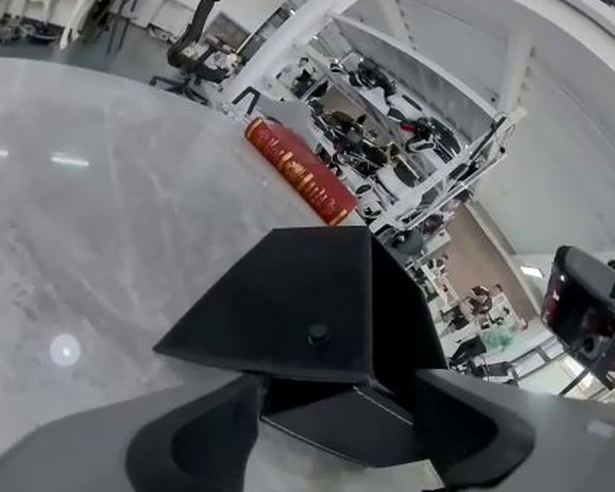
How far away from the viewer does point (495, 112) sit?
(a) 352 millimeters (b) 1252 millimeters (c) 537 millimeters (d) 820 millimeters
d
Find the depth of point (232, 368).
(a) 106 millimeters (b) 41 millimeters (c) 25 millimeters (d) 66 millimeters
a
Estimate depth: point (211, 151).
(a) 313 millimeters (b) 160 millimeters
a
Measure the straight-line distance from point (382, 450) to point (211, 151).
(a) 1340 millimeters (b) 600 millimeters (c) 401 millimeters (d) 897 millimeters
c
depth from camera for point (200, 332)
(a) 67 millimeters (b) 37 millimeters (c) 123 millimeters (d) 20 millimeters
c
Need the closer of point (151, 306) and point (408, 88) to the camera.
(a) point (408, 88) (b) point (151, 306)
b
Would you say point (382, 450) sits under 60 millimeters away from the camera?
(a) No (b) Yes
a
